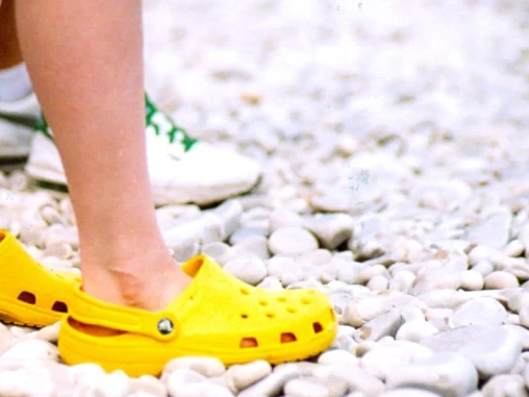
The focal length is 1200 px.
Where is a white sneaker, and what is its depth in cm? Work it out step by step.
Pixel: (165, 164)
Endpoints: (31, 149), (258, 174)
Size in the image = √((258 − 31)² + (174 − 149)²) = 228 px
Physical size ≈ 27.9 cm
Distance from the camera = focal length × physical size ÷ size in the image = 1200 × 27.9 ÷ 228 = 146.8 cm
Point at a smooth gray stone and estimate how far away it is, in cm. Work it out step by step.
Pixel: (480, 347)
Endpoints: (422, 341), (521, 352)
Size in the image = √((521 − 422)² + (352 − 341)²) = 100 px
Physical size ≈ 8.2 cm
Distance from the camera = focal length × physical size ÷ size in the image = 1200 × 8.2 ÷ 100 = 98.4 cm
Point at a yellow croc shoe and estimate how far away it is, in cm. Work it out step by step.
Pixel: (200, 324)
Endpoints: (58, 337), (335, 316)
Size in the image = √((335 − 58)² + (337 − 316)²) = 278 px
Physical size ≈ 22.6 cm
Distance from the camera = focal length × physical size ÷ size in the image = 1200 × 22.6 ÷ 278 = 97.6 cm
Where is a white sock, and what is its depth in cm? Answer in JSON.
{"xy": [9, 82], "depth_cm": 153.8}
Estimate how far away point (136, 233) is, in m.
0.959
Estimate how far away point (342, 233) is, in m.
1.334
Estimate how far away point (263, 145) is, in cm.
180.6
